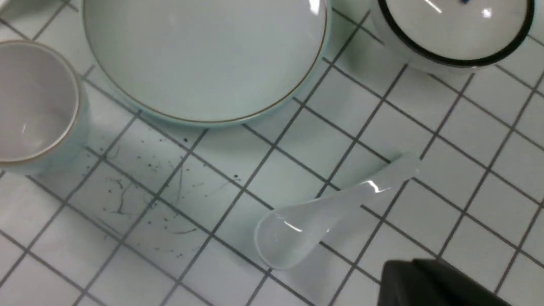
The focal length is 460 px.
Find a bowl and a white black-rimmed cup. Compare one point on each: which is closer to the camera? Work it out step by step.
Bowl: at (16, 102), depth ≈ 29.7 cm
White black-rimmed cup: at (451, 25), depth ≈ 37.2 cm
Depths: 29.7 < 37.2
Closer to the camera: bowl
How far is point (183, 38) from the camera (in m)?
0.354
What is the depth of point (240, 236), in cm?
33.9
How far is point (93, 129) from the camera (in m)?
0.336
